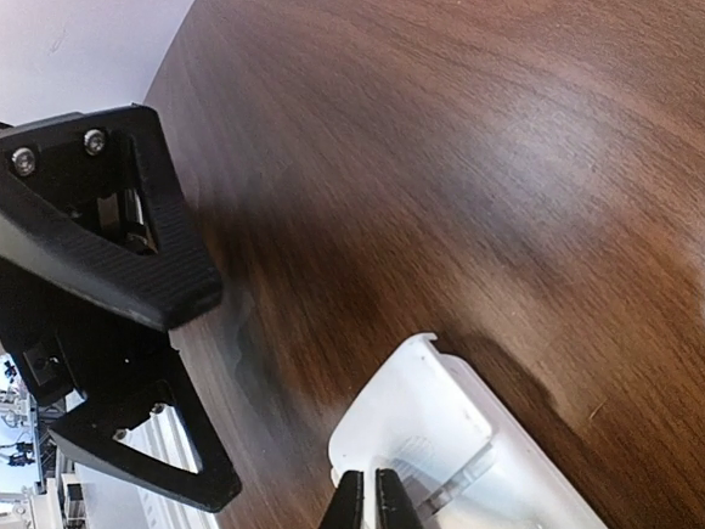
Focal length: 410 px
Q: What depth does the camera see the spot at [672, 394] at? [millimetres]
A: about 66 mm
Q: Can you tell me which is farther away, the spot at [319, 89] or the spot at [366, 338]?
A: the spot at [319, 89]
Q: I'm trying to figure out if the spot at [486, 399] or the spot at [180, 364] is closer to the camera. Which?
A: the spot at [486, 399]
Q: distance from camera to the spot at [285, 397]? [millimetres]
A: about 157 mm
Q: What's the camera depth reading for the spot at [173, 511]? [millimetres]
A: about 226 mm
